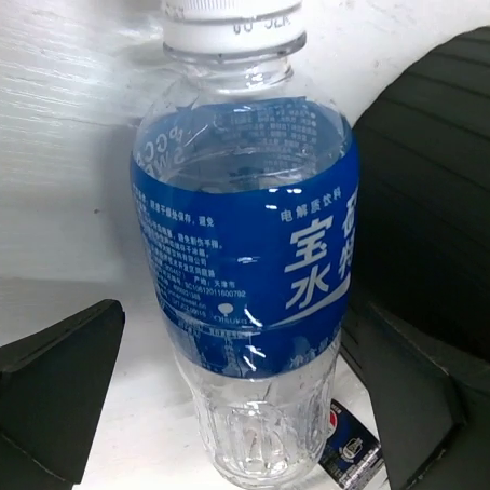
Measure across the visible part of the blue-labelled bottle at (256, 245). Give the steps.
Real size ≈ 5.5 cm
Edges: (147, 245), (353, 245)
Size in the image = 353 - 147 = 206 px
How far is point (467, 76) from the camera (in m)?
0.146
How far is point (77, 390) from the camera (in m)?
0.112
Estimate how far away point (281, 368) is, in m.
0.127
